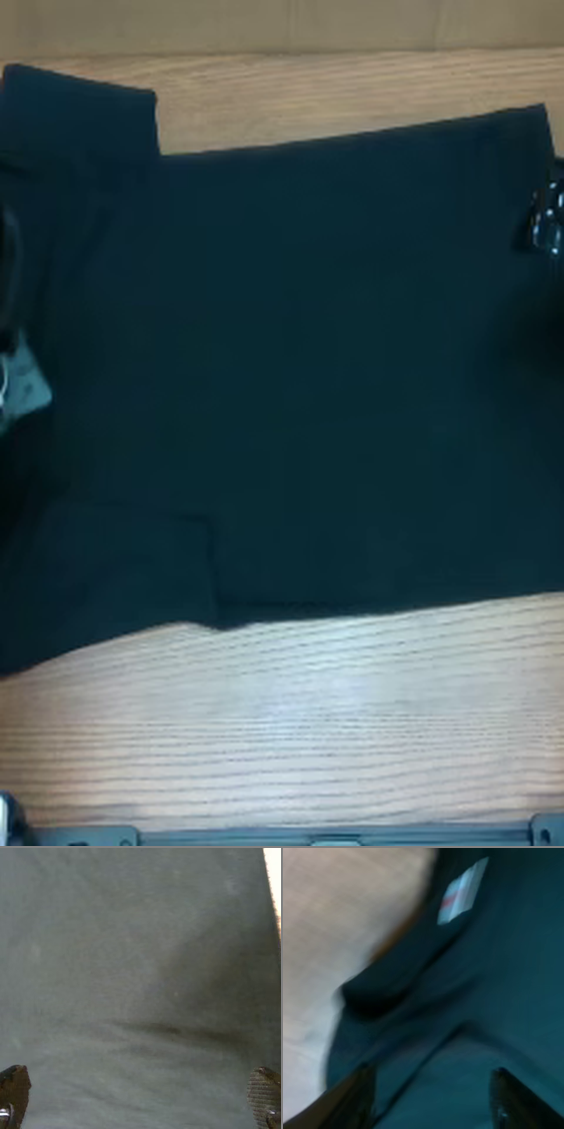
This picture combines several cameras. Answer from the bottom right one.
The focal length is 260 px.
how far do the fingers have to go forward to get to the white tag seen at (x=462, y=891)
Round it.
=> 0.10 m
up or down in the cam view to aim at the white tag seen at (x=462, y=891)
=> up
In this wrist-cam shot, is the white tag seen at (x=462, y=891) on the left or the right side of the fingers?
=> right
